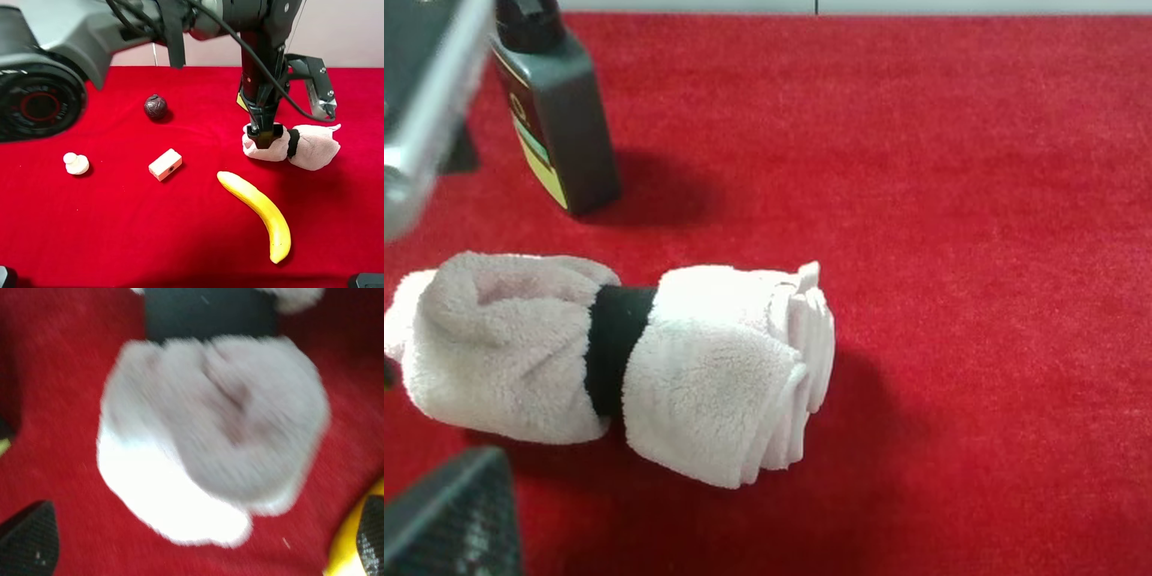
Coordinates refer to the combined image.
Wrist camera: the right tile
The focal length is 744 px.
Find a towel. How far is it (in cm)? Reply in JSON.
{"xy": [606, 353], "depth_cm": 33.9}
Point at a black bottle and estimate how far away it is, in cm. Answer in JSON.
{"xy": [553, 95], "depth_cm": 41.8}
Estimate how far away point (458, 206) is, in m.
0.500
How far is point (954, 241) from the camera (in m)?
0.475
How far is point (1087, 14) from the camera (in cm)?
66.2
